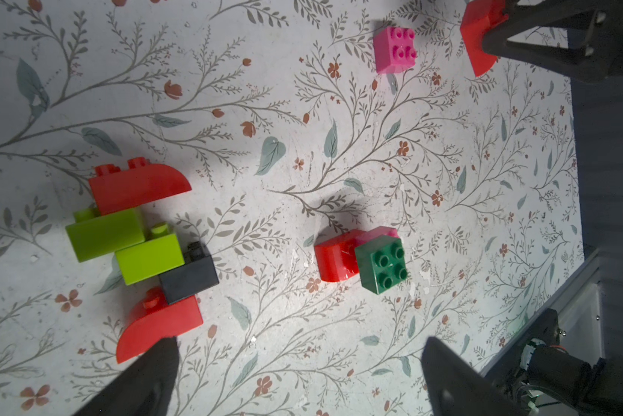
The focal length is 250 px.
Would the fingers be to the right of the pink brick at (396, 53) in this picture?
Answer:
Nope
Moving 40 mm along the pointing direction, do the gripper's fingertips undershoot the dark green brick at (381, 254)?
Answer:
Yep
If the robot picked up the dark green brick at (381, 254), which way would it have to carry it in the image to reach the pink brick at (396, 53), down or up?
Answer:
up
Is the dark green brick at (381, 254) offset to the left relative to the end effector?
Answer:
Nope
